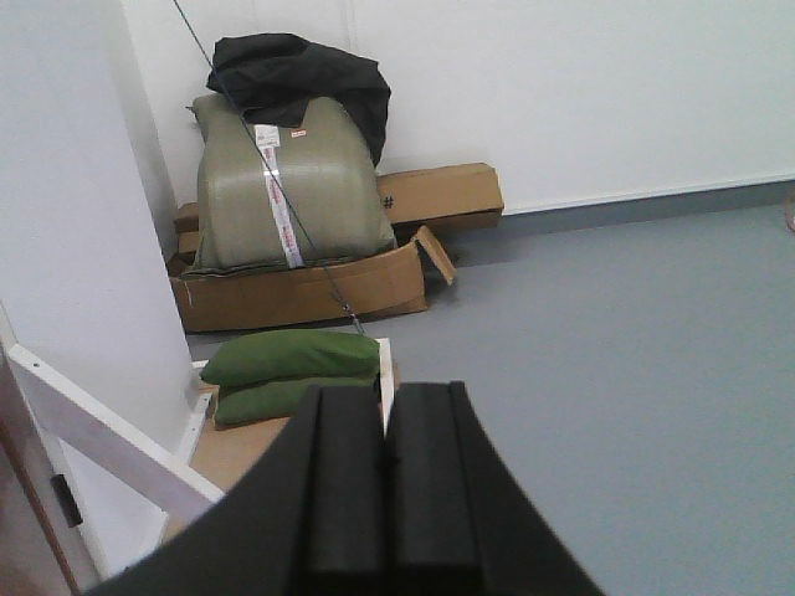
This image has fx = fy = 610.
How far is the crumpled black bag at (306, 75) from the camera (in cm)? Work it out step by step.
Actual size ≈ 29.1 cm
Edge pixels: (288, 127), (317, 44)
Apparent size = √((317 − 288)² + (127 − 44)²) = 88 px
Distance from the camera = focal length × actual size / apparent size = 610 × 29.1 / 88 = 201.7 cm
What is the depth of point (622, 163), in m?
2.494
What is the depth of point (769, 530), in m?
1.158
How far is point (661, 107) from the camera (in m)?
2.401
